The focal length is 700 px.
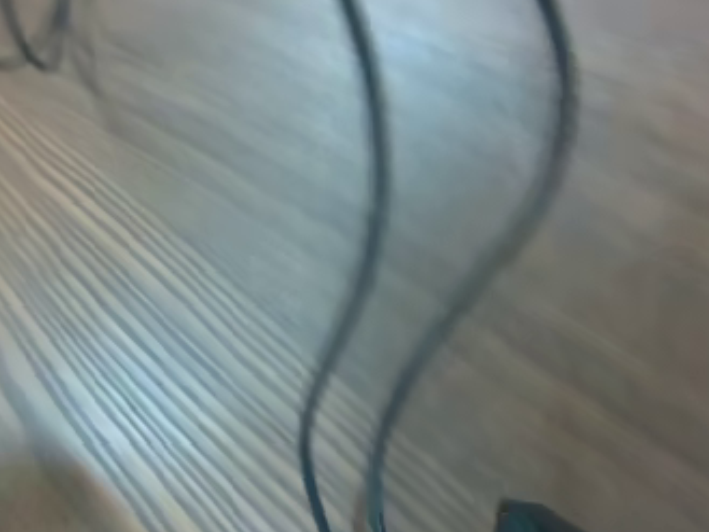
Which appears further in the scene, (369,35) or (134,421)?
(134,421)

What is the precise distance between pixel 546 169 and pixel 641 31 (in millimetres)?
49

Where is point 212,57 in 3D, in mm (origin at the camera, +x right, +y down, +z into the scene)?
(-65, -95, 314)

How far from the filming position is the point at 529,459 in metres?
0.238

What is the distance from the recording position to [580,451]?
232 millimetres

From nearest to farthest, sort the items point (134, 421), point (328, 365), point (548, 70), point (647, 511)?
1. point (647, 511)
2. point (548, 70)
3. point (328, 365)
4. point (134, 421)

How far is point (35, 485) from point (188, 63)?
0.753 ft

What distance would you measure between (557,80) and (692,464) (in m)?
0.125

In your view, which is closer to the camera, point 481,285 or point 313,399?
point 481,285

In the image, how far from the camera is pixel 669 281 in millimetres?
226

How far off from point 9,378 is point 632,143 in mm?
316

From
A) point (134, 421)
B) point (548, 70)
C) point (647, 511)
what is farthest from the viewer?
point (134, 421)

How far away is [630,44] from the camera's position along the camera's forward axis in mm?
238

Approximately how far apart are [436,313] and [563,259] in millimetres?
45

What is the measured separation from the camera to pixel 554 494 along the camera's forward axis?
0.233 meters

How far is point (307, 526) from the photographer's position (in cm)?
27.0

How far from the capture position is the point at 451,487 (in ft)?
0.812

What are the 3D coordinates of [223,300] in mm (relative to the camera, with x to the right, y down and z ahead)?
(-57, 15, 299)

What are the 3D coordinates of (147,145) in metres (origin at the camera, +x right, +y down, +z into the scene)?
(-0.100, -0.059, 0.328)

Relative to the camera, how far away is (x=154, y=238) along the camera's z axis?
320 millimetres

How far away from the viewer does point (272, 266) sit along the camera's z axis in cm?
28.9

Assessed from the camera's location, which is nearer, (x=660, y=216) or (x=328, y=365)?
(x=660, y=216)

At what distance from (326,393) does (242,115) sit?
12.5 centimetres
